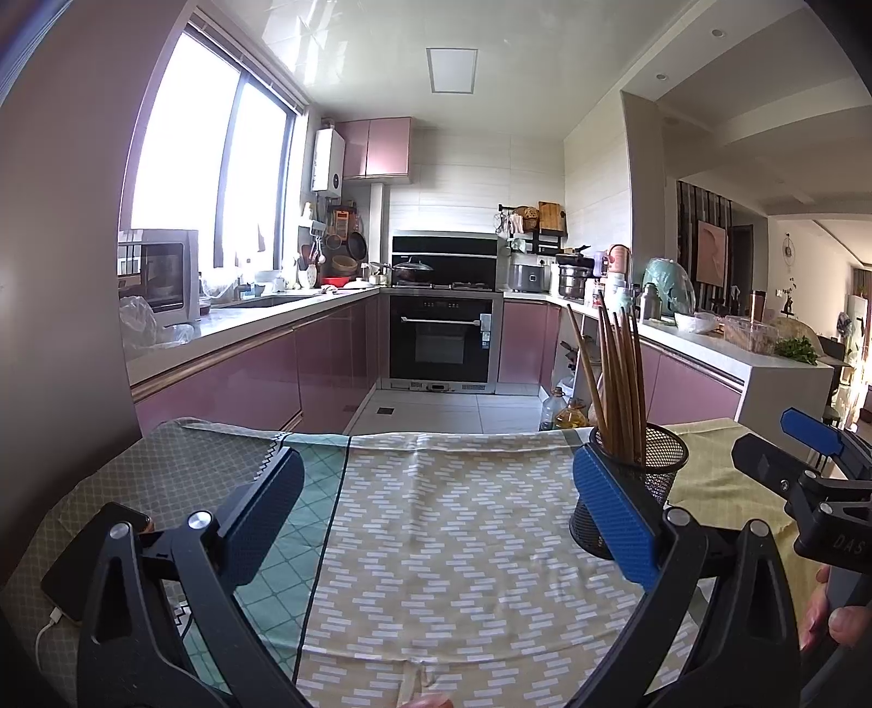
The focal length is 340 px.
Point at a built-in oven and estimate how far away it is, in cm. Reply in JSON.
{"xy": [443, 335], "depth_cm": 244.9}
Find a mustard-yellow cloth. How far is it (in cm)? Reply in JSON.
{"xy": [709, 488], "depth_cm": 27.5}
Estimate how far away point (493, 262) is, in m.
2.705
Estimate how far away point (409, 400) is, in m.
2.383
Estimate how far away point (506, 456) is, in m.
0.374
